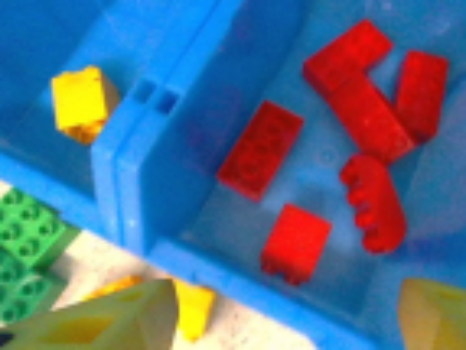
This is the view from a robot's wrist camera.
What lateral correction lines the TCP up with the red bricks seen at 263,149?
1.4 centimeters left.
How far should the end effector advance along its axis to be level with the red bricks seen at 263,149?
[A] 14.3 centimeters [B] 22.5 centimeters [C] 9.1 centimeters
A
